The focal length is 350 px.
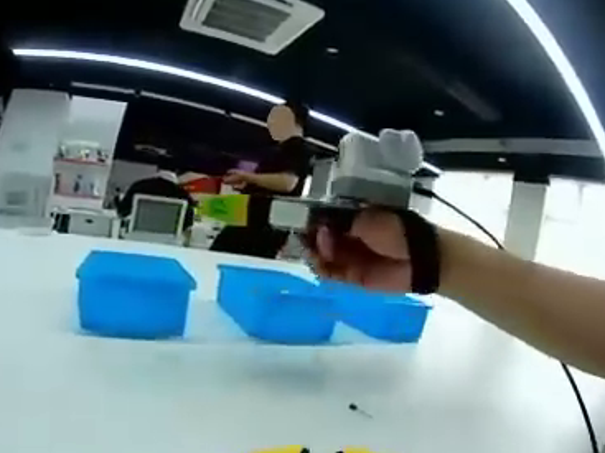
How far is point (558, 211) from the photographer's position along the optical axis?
378.3 centimetres

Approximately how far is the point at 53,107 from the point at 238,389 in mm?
5419

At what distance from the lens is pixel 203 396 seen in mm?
208

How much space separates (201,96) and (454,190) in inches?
153.01

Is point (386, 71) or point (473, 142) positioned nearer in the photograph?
point (386, 71)

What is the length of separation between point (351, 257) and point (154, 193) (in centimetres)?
265.1

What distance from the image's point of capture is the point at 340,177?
1.021ft

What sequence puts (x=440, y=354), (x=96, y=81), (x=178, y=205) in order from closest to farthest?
(x=440, y=354) → (x=178, y=205) → (x=96, y=81)

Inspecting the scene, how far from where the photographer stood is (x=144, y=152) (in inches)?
187.86

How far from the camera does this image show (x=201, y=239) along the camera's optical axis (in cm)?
319.7

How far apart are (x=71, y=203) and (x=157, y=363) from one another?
155.09 inches

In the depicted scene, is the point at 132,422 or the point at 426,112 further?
the point at 426,112

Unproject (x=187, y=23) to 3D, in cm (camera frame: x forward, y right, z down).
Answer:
(245.3, -95.0, -174.9)

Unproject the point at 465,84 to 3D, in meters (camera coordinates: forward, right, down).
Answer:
(2.919, 1.535, -1.443)

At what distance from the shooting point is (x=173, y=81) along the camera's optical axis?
13.556 feet

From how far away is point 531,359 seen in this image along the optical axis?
470mm

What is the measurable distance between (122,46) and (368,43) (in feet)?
8.195

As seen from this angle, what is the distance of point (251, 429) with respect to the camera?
0.589 feet

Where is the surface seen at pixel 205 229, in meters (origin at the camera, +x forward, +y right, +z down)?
(3.244, -0.926, 0.014)

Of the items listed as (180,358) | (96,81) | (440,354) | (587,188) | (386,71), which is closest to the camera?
(180,358)

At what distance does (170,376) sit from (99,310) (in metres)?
0.110

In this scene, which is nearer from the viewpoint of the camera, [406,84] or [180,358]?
[180,358]

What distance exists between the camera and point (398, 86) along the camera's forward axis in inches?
131.87
